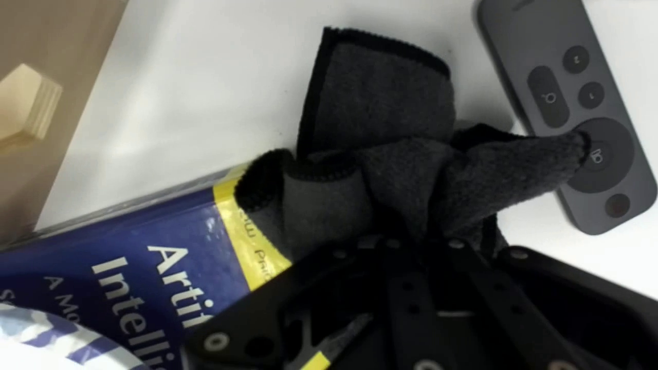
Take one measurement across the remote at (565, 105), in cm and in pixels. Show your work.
True span ≈ 4.6 cm
Edges: (528, 122), (615, 84)
Span in the image = √((615 − 528)² + (122 − 84)²) = 95 px
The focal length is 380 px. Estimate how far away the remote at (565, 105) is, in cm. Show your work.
Depth = focal length × true span ÷ span in the image = 380 × 4.6 ÷ 95 = 18.4 cm
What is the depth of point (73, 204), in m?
0.198
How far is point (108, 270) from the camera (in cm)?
15.8
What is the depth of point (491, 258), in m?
0.135
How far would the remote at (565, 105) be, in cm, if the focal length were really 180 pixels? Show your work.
Depth = focal length × true span ÷ span in the image = 180 × 4.6 ÷ 95 = 8.7 cm
